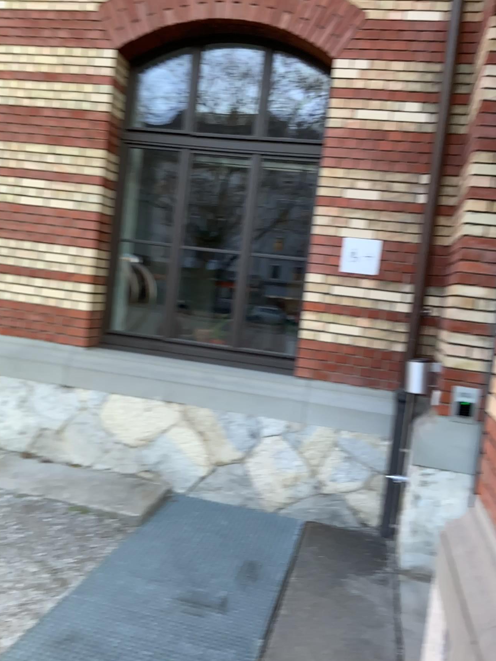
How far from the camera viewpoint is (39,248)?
15.8 feet

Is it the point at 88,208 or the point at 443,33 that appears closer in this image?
the point at 443,33

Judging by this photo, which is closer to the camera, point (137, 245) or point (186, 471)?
point (186, 471)

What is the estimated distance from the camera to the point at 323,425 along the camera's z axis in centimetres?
443

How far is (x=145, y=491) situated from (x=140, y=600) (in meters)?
1.32

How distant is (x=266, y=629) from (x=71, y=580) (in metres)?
1.04

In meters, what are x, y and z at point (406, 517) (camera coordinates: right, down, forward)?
(0.96, 1.13, 3.71)

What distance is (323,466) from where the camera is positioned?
4.44 meters

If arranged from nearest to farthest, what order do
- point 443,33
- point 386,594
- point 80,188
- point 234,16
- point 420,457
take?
1. point 386,594
2. point 420,457
3. point 443,33
4. point 234,16
5. point 80,188

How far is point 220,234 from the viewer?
4897 mm

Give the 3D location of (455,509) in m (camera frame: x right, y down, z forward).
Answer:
(1.20, 1.03, 3.56)

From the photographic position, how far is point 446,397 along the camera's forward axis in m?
3.68

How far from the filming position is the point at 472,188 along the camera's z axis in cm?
349

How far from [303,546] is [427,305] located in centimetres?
173

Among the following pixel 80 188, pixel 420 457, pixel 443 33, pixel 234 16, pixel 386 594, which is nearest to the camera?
pixel 386 594

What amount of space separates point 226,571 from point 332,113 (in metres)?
3.17

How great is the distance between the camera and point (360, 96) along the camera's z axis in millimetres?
4364

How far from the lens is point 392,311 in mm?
4356

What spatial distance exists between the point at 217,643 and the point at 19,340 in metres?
2.91

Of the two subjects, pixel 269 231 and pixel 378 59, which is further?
pixel 269 231

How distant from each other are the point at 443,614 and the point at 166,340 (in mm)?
3544

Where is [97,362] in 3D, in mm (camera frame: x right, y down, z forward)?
(-1175, 253, 4787)

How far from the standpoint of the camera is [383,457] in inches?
171
